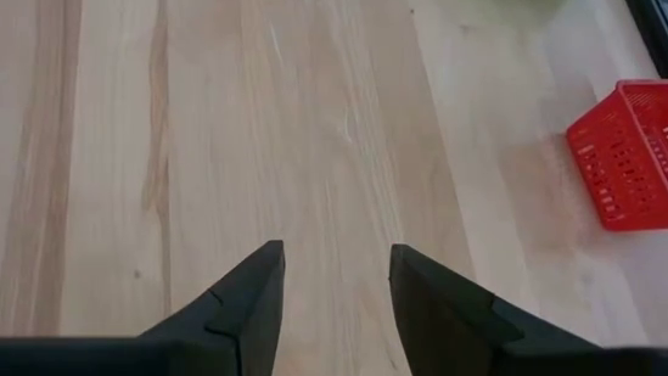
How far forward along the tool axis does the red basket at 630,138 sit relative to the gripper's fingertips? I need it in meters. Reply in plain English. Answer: The remaining forward travel before the fingers are even with the red basket at 630,138 is 0.174 meters.
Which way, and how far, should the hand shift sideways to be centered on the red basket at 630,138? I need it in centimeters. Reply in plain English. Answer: I need to move sideways to line up with the red basket at 630,138, and the move is 21.9 centimeters right.
